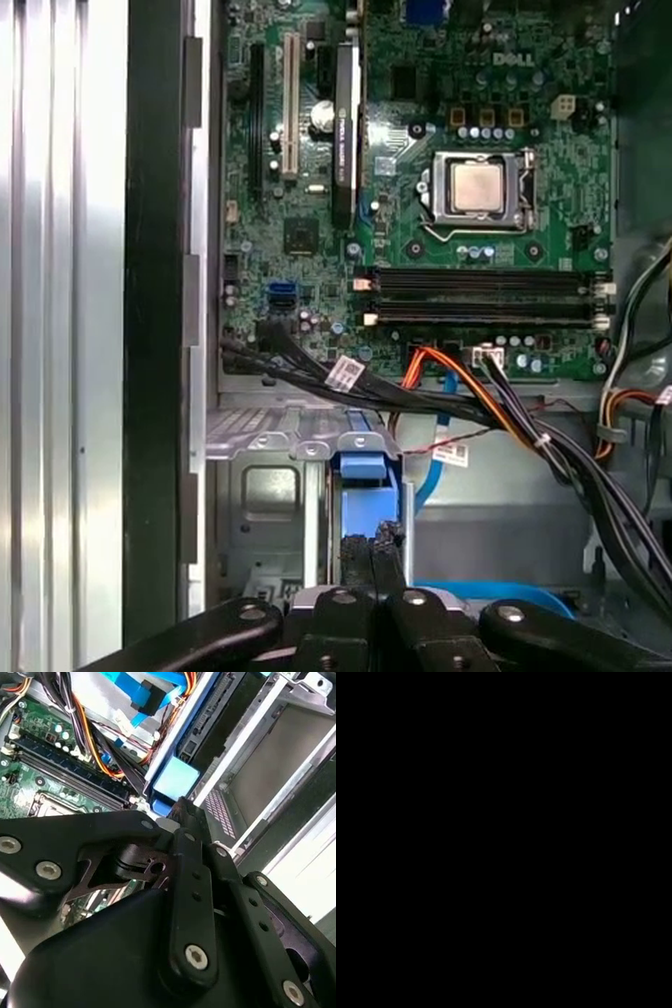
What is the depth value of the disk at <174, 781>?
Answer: 19 cm
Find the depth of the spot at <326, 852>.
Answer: 41 cm
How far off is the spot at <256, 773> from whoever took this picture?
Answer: 29 cm
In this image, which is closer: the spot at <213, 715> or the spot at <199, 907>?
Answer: The spot at <199, 907>
